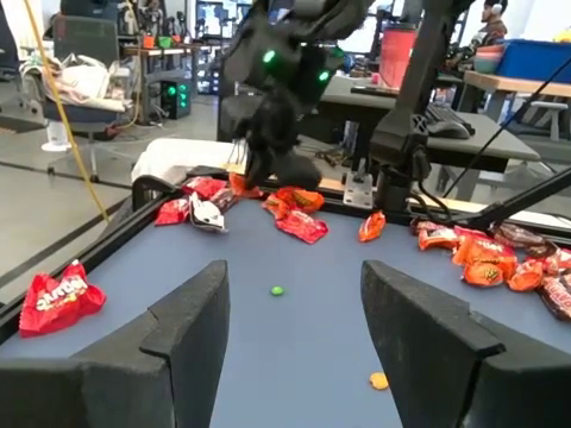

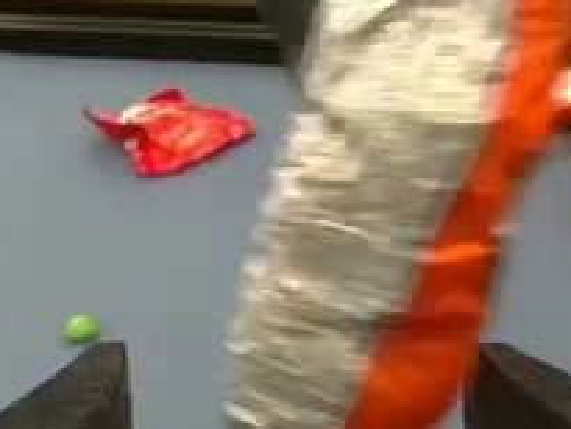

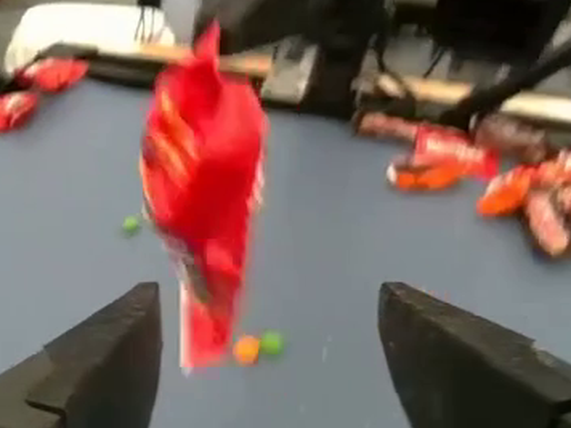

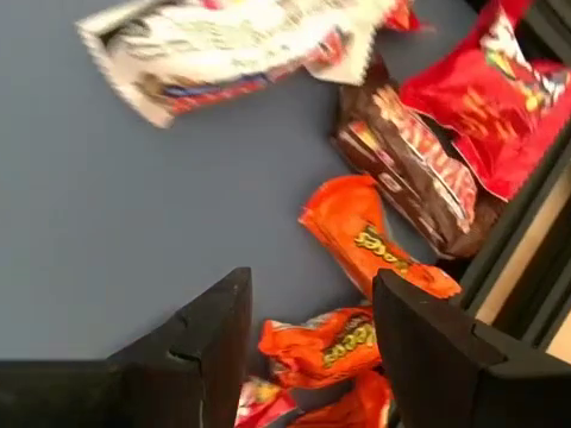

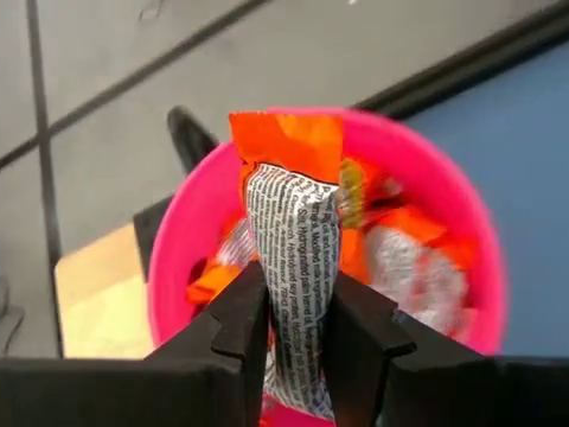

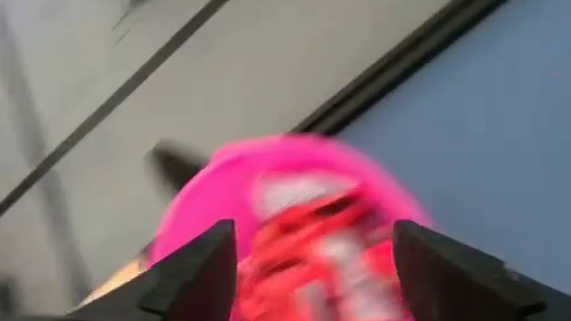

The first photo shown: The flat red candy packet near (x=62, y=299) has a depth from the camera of 359 mm.
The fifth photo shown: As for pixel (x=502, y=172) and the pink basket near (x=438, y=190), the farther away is pixel (x=502, y=172).
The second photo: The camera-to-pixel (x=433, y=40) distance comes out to 79 mm.
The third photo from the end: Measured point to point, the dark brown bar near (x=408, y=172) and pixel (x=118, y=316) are 130 mm apart.
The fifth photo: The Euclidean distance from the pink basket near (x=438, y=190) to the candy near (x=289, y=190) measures 100 mm.
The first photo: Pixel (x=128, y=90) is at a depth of 3186 mm.
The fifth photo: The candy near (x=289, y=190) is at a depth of 80 mm.
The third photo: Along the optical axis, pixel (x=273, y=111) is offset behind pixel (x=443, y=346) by 539 mm.
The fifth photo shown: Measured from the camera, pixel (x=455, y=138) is 269 mm away.
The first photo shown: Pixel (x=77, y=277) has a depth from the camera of 382 mm.
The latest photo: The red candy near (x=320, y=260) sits 192 mm from the camera.
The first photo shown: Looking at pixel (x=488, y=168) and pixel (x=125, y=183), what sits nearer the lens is pixel (x=488, y=168).
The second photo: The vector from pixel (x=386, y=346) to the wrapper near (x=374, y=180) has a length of 15 mm.
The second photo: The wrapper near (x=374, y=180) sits 78 mm from the camera.
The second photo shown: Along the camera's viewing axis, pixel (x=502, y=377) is 96 mm out.
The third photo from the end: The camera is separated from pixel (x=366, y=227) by 161 mm.
